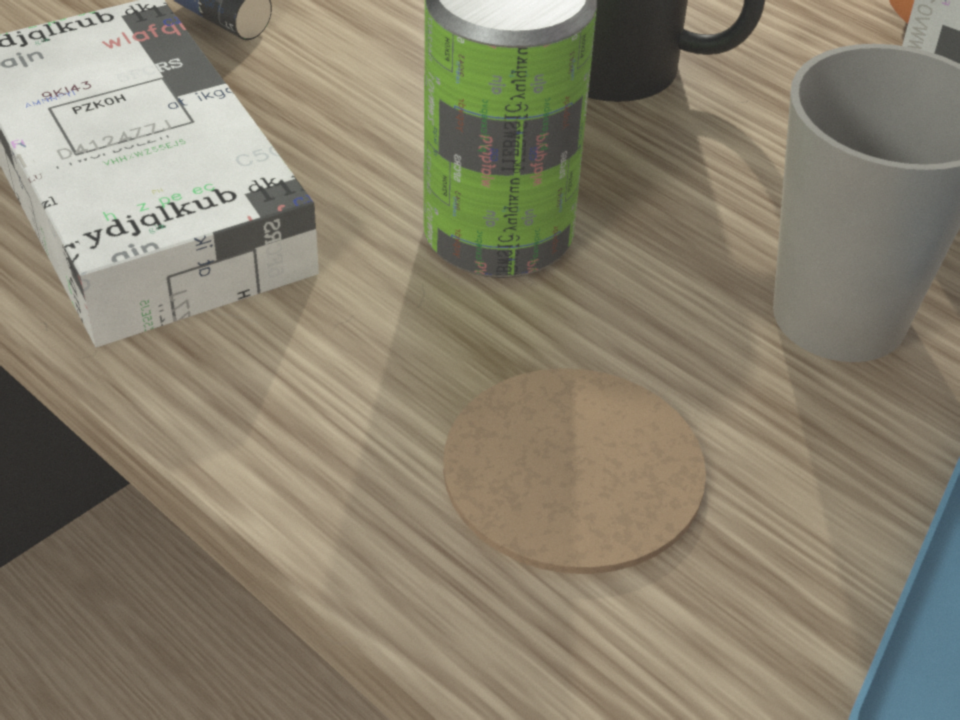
Query: depth of the cup @ column 863, row 205
A) 231.9 centimetres
B) 483.6 centimetres
C) 111.2 centimetres
D) 53.4 centimetres
Result: D
Query: Which is nearer to the camera, would you say: the spot at column 91, row 560 or the spot at column 943, row 449?
A) the spot at column 91, row 560
B) the spot at column 943, row 449
Result: B
Query: Tell me the distance from the viewpoint to the can @ column 504, row 130.
A) 28.4 centimetres
B) 57.0 centimetres
Result: B
Query: How far are the can @ column 504, row 130 and the cup @ column 863, row 205 from each other?
A) 13.8 centimetres
B) 8.2 centimetres
Result: A
Query: What is the depth value of the spot at column 191, row 500?
A) 54.0 centimetres
B) 32.2 centimetres
Result: A
Query: Measure the straight-line distance from the spot at column 418, row 101 to the spot at column 191, row 500.
A) 26.3 centimetres
B) 12.4 centimetres
C) 5.9 centimetres
Result: A
